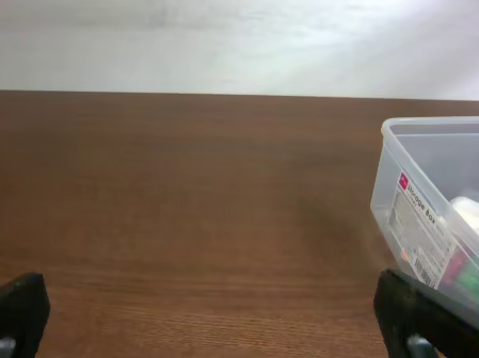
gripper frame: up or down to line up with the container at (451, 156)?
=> down
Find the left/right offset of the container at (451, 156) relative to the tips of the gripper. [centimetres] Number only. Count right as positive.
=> 23.1
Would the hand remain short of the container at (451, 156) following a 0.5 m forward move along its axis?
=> no
